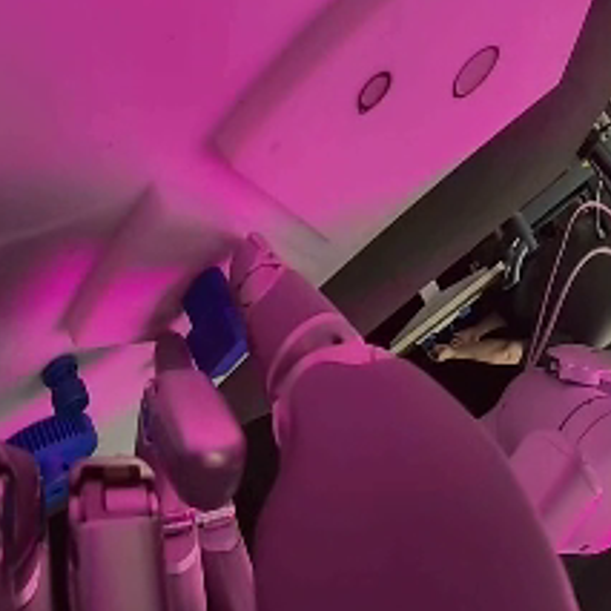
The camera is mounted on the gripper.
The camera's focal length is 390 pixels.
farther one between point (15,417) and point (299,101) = point (15,417)
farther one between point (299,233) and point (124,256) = point (299,233)
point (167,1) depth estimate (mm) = 66
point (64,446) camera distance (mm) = 147
